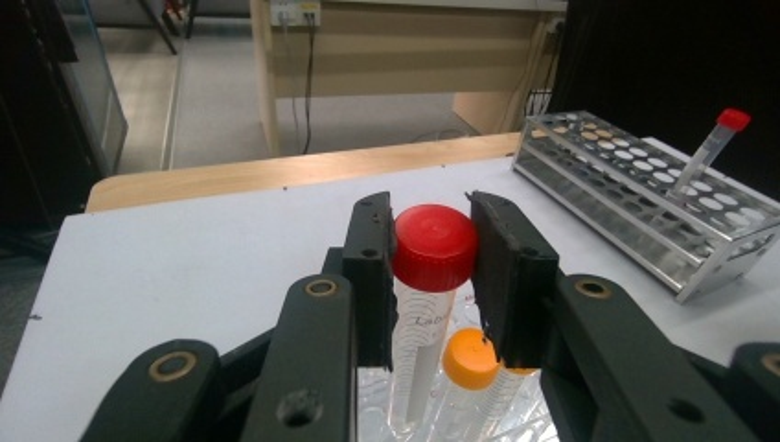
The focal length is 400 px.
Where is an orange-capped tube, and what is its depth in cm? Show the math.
Position in the image: (471, 358)
Edges: (443, 383), (487, 390)
Span in pixels = √((487 - 443)² + (390 - 383)²) = 45 px
Real span ≈ 1.6 cm
Distance = focal length × real span / span in pixels = 400 × 1.6 / 45 = 14.2 cm
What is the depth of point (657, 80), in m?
1.150
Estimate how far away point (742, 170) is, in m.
0.992
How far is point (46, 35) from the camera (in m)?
1.036
